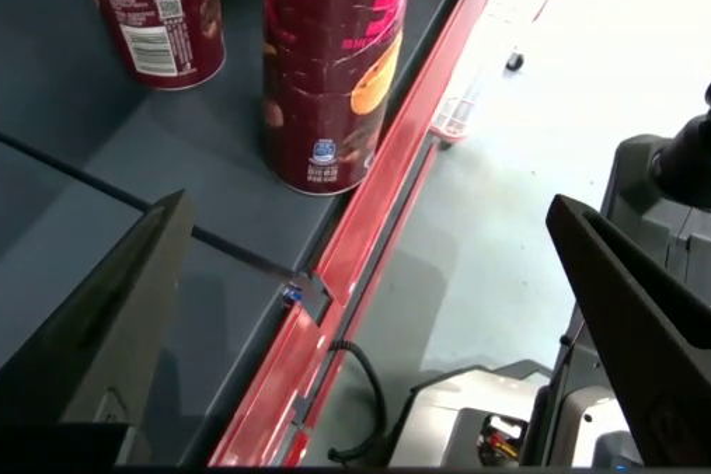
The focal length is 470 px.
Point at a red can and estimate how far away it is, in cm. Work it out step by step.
Position in the image: (160, 3)
Opposite edges: (110, 29), (220, 29)
Size in pixels = 220 - 110 = 110 px
Actual size ≈ 6.2 cm
Distance from the camera = focal length * actual size / size in pixels = 470 * 6.2 / 110 = 26.5 cm
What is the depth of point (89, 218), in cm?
25.1
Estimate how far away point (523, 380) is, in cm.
97.2
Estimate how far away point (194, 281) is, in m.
0.239
